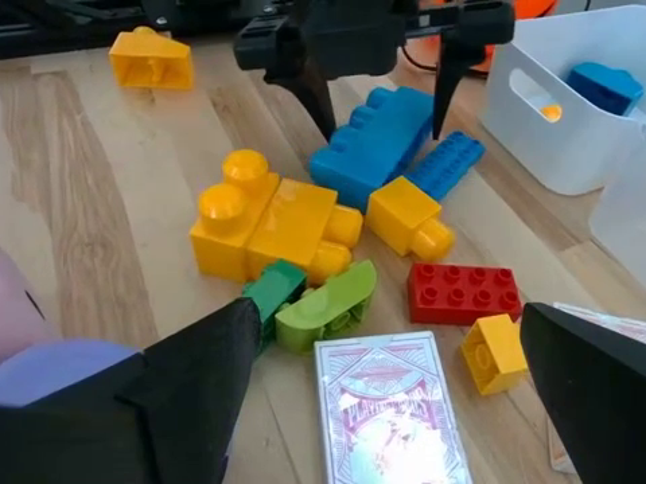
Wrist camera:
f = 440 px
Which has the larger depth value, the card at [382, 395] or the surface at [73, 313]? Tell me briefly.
the surface at [73, 313]
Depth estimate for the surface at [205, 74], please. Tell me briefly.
Looks like 0.418 meters.
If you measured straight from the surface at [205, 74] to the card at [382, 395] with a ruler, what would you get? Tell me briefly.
Best guess: 0.340 meters.
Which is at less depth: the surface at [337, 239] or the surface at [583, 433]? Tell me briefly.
The surface at [583, 433], it seems.
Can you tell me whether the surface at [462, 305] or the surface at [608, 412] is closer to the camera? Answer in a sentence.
The surface at [608, 412] is closest.
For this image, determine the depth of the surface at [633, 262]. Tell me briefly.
0.293 meters.
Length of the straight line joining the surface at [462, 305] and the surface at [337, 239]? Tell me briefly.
0.085 meters or so.
